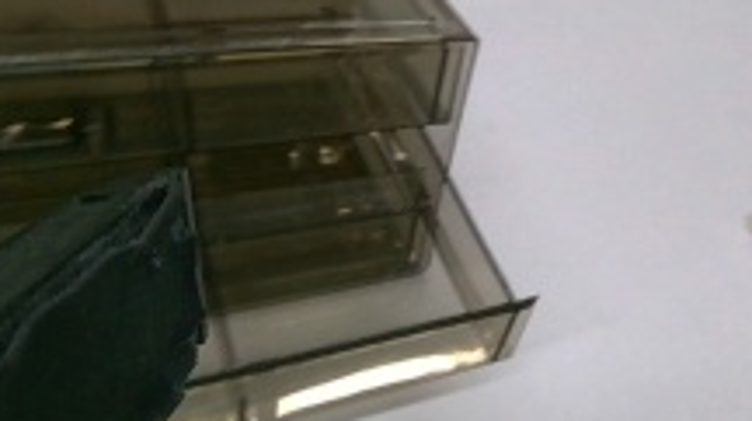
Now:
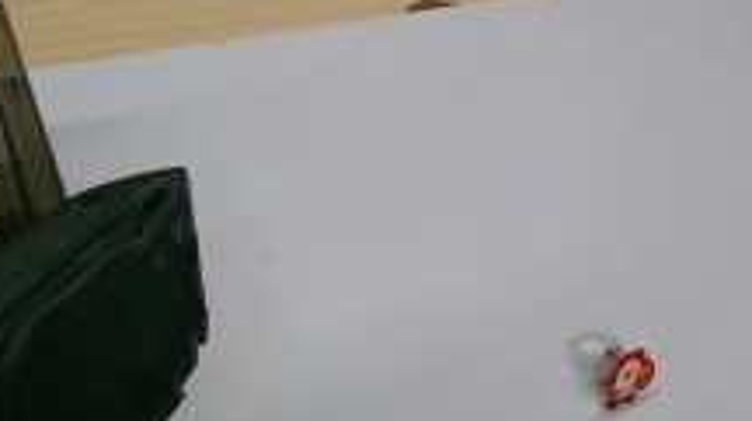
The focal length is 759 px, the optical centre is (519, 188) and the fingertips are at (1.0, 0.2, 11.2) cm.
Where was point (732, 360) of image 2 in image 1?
out of view
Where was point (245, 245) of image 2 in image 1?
[473, 117]
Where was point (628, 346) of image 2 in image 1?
out of view
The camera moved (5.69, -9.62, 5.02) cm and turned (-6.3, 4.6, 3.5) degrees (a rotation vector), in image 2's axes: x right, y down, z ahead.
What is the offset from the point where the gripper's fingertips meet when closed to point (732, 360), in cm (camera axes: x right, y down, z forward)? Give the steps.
Same point in image 1: out of view, so can't triangulate
Estimated depth ≈ 32.9 cm
Right of the camera = (x - centre x) × depth / focal length = (732 - 519) × 32.9 / 759 = 9.2 cm
Down from the camera = (y - centre y) × depth / focal length = (360 - 188) × 32.9 / 759 = 7.5 cm
Offset = (right, down, depth) - fingertips = (9.2, 7.5, 32.9) - (1.0, 0.2, 11.2) = (8.2, 7.3, 21.7) cm
Is that point where the fingertips would close? no
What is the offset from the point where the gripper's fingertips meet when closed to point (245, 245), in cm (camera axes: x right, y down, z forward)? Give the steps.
Same point in image 1: (473, 117)
Lens distortion: small
With the camera's turn undone = (473, 117) rotated by (6.3, -4.6, -3.5) degrees = (403, 36)
Disparity in y = 36 - 245 = -209 px
Pixels from centre = 36 - 188 = -152 px
Depth = (focal length × move down - pixels from centre × move ahead) / disparity = (759 × (-9.62) - (-152) × 5.02) / (-209) = (-7301.58 - (-763.04)) / (-209) = -6538.54 / (-209) = 31.3 cm
Right of the camera = (x - centre x) × depth / focal length = (245 - 519) × 31.3 / 759 = -11.3 cm
Down from the camera = (y - centre y) × depth / focal length = (245 - 188) × 31.3 / 759 = 2.4 cm
Offset = (right, down, depth) - fingertips = (-11.3, 2.4, 31.3) - (1.0, 0.2, 11.2) = (-12.3, 2.2, 20.1) cm
Is that point where the fingertips would close? no
